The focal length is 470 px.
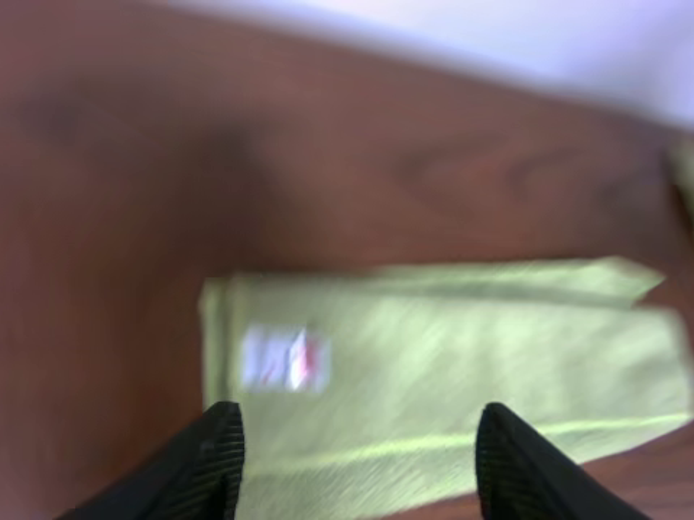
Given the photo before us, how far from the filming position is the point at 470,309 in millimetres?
295

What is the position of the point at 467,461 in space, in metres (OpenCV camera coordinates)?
(0.067, 0.111, 0.256)

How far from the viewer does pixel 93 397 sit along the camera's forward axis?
0.642ft

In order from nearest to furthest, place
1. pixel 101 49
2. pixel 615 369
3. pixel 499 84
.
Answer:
pixel 101 49 → pixel 615 369 → pixel 499 84

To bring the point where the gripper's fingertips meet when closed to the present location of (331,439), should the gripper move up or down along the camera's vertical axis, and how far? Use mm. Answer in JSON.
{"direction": "down", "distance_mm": 54}

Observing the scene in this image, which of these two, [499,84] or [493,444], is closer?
[493,444]

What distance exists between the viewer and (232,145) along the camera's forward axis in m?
0.27

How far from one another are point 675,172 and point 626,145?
0.07 m

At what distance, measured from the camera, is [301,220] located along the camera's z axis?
0.27 metres

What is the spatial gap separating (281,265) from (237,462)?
0.16 meters

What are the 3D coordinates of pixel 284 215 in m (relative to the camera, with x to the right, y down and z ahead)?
(-0.035, -0.025, 0.264)

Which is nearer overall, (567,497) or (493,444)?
(567,497)

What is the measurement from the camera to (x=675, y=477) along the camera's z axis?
0.32 meters

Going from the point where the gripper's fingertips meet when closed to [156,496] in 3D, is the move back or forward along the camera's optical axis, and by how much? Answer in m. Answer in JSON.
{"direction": "back", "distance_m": 0.036}

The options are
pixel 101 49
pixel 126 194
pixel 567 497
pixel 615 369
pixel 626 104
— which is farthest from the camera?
pixel 626 104

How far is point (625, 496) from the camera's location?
295mm

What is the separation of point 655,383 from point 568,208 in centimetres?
14.8

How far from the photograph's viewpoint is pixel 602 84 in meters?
0.44

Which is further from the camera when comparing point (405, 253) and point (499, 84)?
point (499, 84)

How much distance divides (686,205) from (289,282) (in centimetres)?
43.0

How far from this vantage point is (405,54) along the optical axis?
35.9 centimetres

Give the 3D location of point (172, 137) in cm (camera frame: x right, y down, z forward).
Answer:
(-9.3, -6.5, 25.3)

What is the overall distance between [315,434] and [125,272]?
0.388 feet

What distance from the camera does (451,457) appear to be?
253mm

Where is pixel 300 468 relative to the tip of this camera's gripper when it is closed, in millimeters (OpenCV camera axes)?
(-23, 64, 124)

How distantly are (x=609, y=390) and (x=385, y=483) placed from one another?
0.19 meters

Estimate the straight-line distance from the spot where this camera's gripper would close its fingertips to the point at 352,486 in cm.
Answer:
15.1
